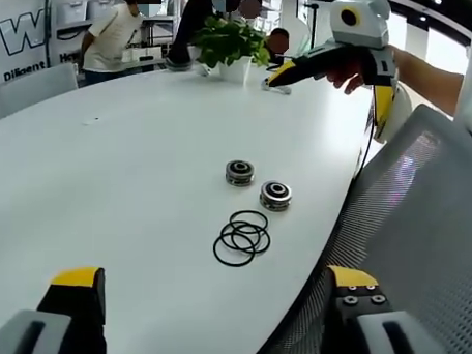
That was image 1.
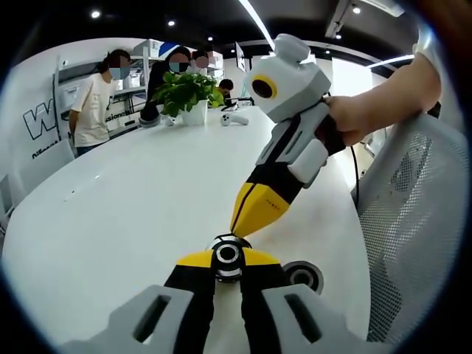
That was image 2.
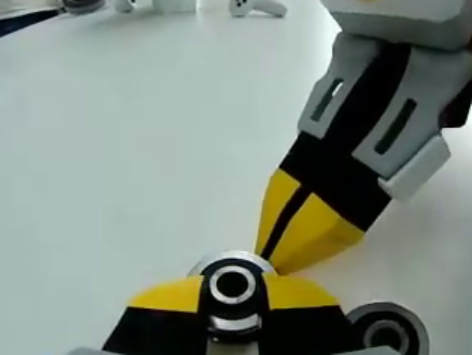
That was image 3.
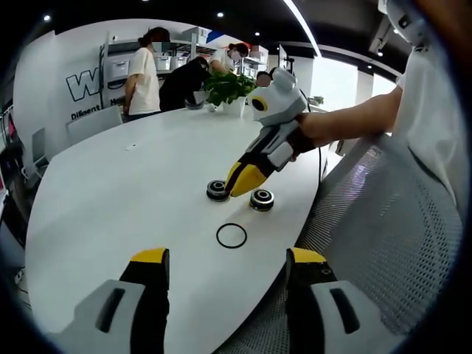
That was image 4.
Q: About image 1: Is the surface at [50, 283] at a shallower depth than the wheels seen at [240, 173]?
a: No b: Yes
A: b
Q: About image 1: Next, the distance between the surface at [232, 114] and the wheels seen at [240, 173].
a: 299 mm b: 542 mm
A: a
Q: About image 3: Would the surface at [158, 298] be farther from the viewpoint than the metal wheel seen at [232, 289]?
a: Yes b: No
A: b
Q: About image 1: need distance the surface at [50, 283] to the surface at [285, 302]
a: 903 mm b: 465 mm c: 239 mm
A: c
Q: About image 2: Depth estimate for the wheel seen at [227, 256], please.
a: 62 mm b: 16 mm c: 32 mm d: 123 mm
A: d
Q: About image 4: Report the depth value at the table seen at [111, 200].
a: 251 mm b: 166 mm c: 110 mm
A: a
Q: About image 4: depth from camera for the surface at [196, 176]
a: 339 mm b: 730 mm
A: a
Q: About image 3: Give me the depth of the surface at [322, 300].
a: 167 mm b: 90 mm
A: b
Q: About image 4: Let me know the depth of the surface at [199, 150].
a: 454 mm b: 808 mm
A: a
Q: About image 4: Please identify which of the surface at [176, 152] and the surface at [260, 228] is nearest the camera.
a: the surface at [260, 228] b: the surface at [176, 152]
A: a
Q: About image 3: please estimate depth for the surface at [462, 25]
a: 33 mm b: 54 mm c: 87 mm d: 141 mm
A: c
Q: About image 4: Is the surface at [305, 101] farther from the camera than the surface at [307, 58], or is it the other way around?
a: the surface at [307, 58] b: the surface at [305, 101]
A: a
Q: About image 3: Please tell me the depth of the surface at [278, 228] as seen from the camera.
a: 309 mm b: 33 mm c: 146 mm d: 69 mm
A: c
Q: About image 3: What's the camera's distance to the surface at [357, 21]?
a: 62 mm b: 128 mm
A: b
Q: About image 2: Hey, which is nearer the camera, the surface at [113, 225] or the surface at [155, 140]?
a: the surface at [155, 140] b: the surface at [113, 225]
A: b
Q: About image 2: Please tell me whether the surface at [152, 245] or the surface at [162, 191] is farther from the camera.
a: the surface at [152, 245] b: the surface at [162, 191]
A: b
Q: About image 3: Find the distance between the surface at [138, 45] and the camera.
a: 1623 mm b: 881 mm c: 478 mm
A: c
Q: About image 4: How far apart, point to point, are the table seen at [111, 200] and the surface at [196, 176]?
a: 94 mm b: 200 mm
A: b
